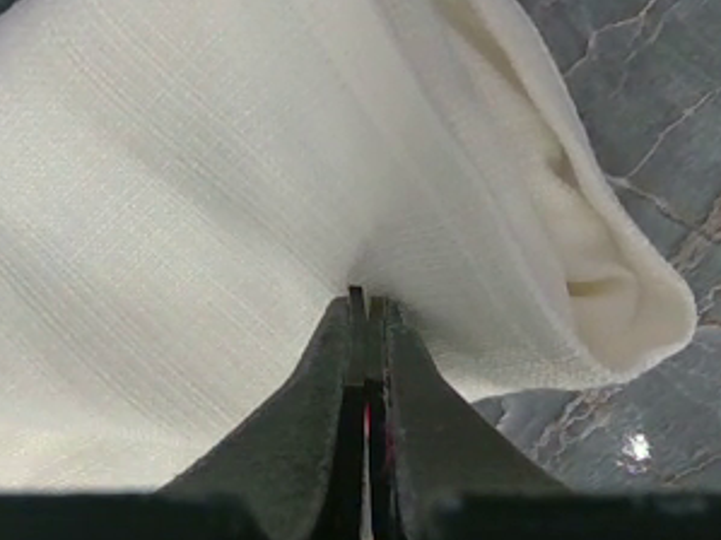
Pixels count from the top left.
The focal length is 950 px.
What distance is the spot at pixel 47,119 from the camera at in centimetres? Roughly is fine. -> approx. 14 cm
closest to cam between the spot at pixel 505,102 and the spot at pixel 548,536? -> the spot at pixel 548,536
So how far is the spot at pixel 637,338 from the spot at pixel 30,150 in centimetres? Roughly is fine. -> approx. 9 cm
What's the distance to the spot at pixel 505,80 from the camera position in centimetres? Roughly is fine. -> approx. 13 cm
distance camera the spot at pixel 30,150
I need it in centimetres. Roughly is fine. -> approx. 14 cm
